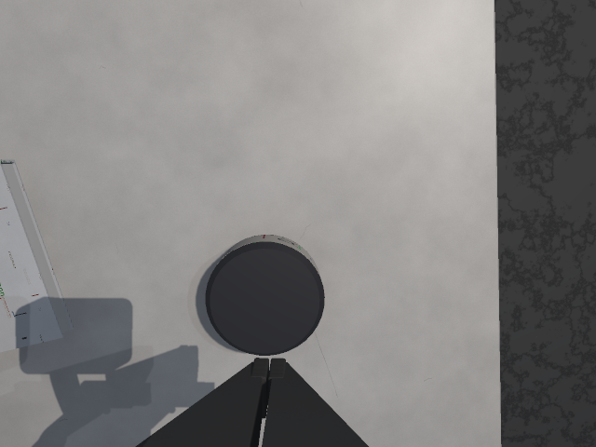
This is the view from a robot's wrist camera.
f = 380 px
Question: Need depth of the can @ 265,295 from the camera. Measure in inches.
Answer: roughly 10.5in

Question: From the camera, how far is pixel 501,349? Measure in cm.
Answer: roughly 125.7cm

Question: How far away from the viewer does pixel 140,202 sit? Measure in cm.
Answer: roughly 28.8cm

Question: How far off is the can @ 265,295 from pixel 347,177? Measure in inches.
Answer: roughly 4.2in

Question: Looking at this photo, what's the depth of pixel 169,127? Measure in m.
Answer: roughly 0.280m

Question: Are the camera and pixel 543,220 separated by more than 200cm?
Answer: no

